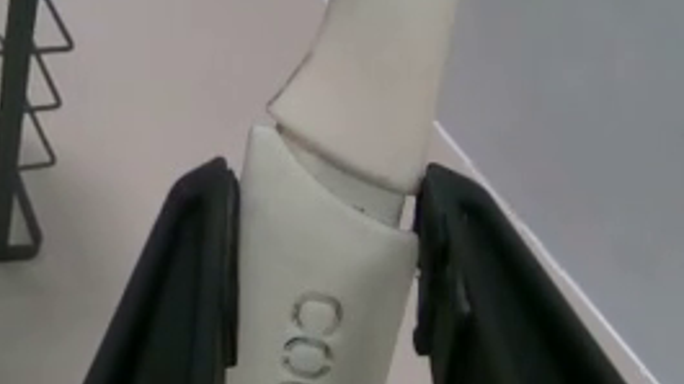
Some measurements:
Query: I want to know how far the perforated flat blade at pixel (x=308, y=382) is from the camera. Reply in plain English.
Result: The estimated depth of the perforated flat blade at pixel (x=308, y=382) from the camera is 11.8 centimeters.
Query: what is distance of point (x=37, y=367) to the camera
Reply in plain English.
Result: In camera coordinates, point (x=37, y=367) has a depth of 37.6 centimeters.
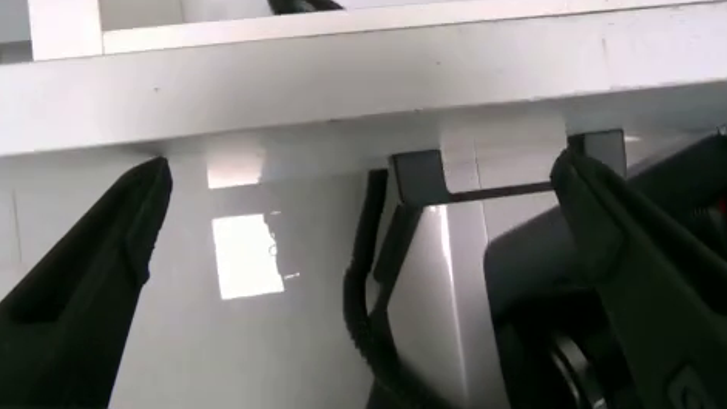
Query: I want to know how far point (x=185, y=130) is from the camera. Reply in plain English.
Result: The estimated depth of point (x=185, y=130) from the camera is 11.6 centimeters.
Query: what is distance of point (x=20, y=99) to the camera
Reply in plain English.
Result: In camera coordinates, point (x=20, y=99) has a depth of 11.2 centimeters.
